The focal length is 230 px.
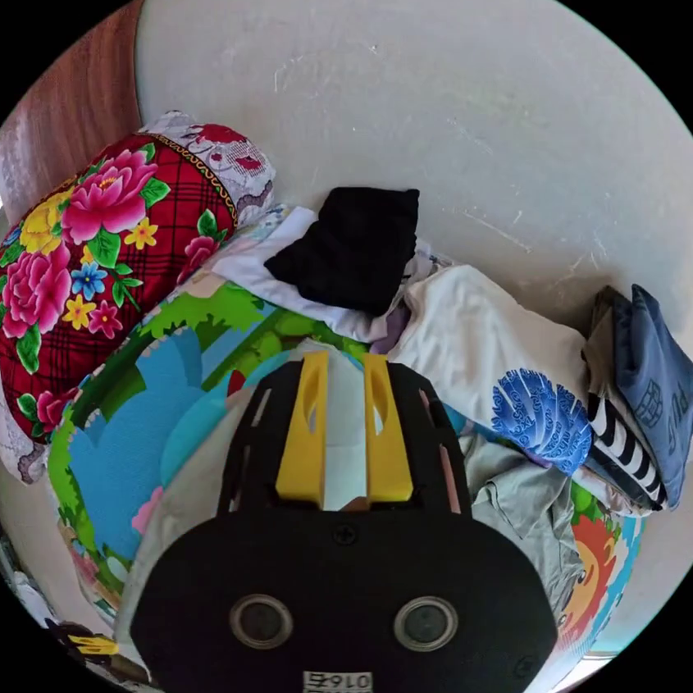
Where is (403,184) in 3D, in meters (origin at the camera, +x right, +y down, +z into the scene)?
(0.131, -0.376, 0.454)

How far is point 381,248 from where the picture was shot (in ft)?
1.407

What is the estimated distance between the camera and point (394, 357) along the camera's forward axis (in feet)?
1.062

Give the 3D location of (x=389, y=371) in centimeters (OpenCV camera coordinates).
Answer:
(1.9, 1.1, 10.1)

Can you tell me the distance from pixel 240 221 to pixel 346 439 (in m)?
0.592

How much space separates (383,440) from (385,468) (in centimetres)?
1.0

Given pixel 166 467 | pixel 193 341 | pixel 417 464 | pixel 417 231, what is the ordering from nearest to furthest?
1. pixel 417 464
2. pixel 166 467
3. pixel 193 341
4. pixel 417 231

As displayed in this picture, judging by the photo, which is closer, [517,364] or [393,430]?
[393,430]

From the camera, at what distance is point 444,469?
0.062m

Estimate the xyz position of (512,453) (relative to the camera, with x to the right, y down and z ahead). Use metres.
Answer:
(0.275, 0.172, 0.296)

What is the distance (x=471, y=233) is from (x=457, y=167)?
0.155 meters

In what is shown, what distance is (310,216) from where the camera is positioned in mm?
582

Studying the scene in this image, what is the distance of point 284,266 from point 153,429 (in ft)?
1.261

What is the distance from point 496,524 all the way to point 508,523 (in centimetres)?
2.2

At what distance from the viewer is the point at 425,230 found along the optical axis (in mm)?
512

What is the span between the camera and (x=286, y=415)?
0.259ft

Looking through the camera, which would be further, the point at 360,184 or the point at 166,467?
the point at 360,184

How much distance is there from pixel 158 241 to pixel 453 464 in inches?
22.88

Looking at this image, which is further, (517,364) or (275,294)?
(275,294)

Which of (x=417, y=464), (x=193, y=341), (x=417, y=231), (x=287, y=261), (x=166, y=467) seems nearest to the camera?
(x=417, y=464)

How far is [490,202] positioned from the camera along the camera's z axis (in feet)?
1.254

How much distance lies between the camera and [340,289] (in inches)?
15.11

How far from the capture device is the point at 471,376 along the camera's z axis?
0.290 metres
